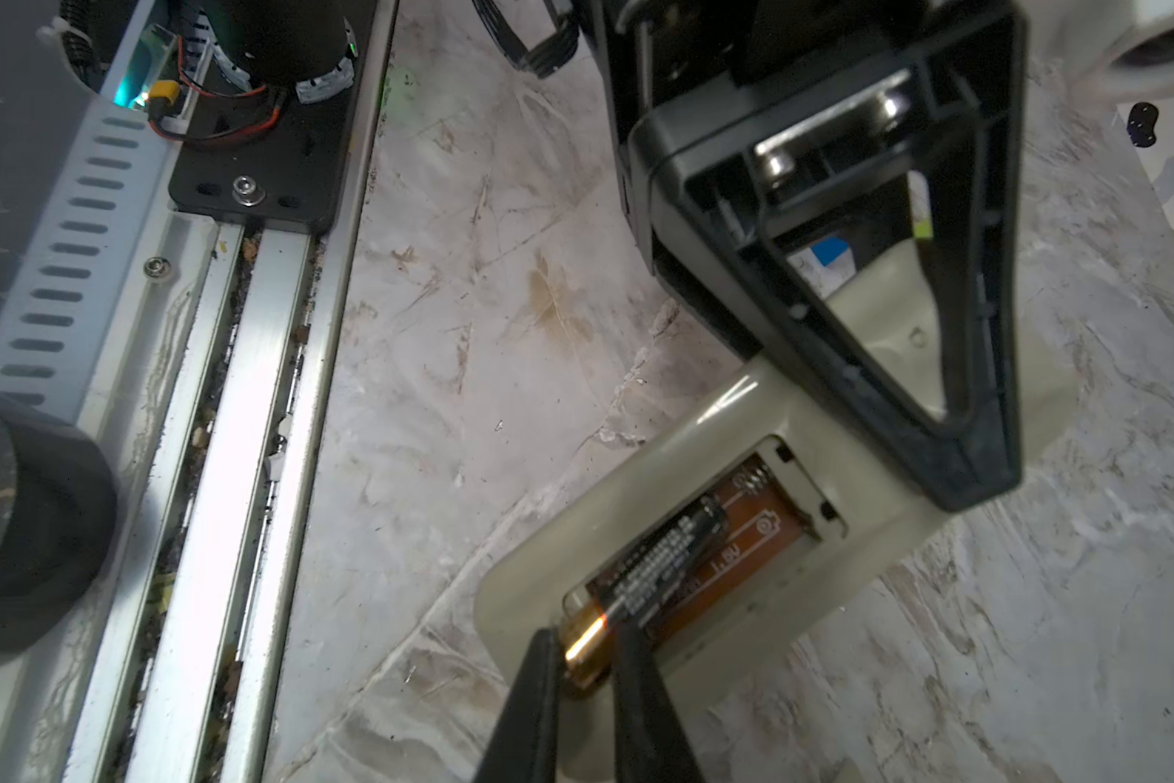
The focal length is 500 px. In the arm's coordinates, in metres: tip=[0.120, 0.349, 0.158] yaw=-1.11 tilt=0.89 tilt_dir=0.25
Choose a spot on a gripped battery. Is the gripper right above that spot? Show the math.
Gripped battery: at (665, 560)
Where the gripper would land: (575, 651)
Offset right in the picture ≈ 0.017 m
Offset up in the picture ≈ 0.016 m
Picture right, in the arm's axes = (cos(yaw), sin(yaw)) = (cos(-1.11), sin(-1.11)) = (0.445, -0.896)
Picture up, in the arm's axes = (-sin(yaw), cos(yaw)) = (0.896, 0.445)
Move = offset right · picture right + offset up · picture up = 0.017 · (0.445, -0.896) + 0.016 · (0.896, 0.445) = (0.022, -0.008) m
New position = tip + move = (0.120, 0.349) + (0.022, -0.008) = (0.142, 0.341) m
Distance to move = √(0.022² + (-0.008)²) = 0.023 m
Lined up (within 0.02 m)? 0.023 ≥ 0.02, so no
